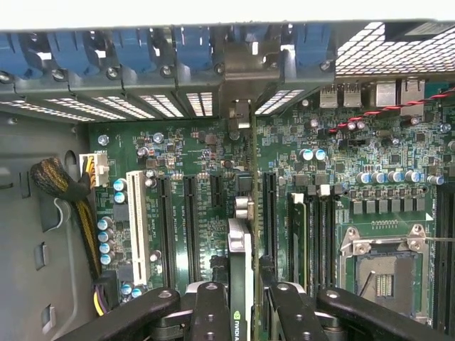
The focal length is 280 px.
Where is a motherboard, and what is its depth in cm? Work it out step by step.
Location: (346, 193)
Endpoints: (95, 192), (435, 212)
Size in the image = √((435 − 95)² + (212 − 192)²) = 341 px
Physical size ≈ 27.6 cm
Depth = focal length × physical size ÷ size in the image = 280 × 27.6 ÷ 341 = 22.7 cm
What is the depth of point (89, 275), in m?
0.216
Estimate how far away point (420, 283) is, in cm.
23.3
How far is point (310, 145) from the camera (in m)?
0.221
